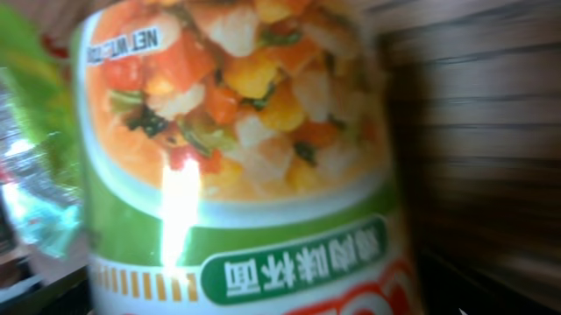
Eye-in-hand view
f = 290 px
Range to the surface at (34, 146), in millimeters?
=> 176
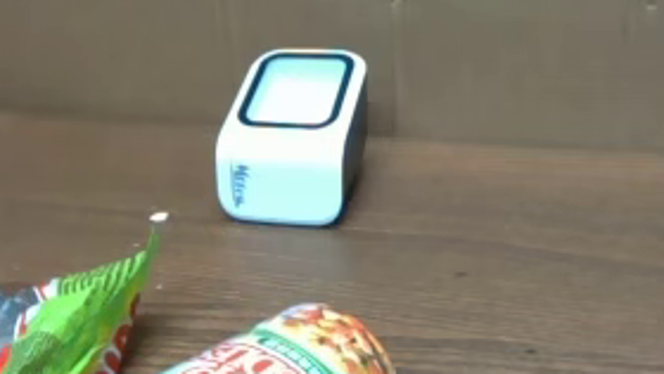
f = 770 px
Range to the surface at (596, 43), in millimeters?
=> 579
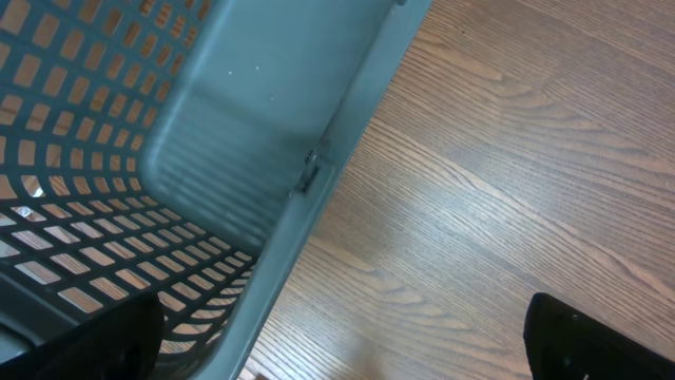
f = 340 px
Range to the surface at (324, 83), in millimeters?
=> 439
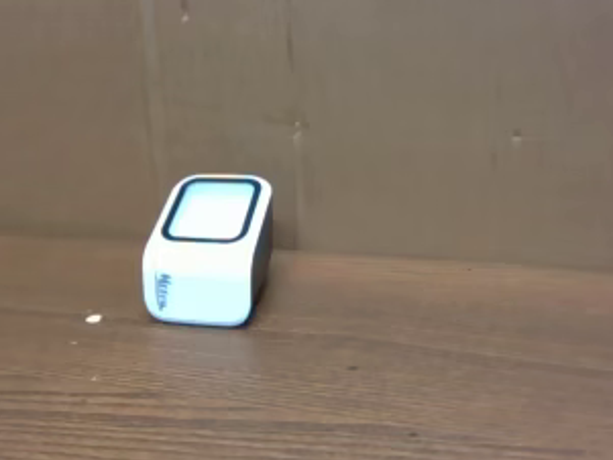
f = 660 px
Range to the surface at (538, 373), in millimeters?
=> 454
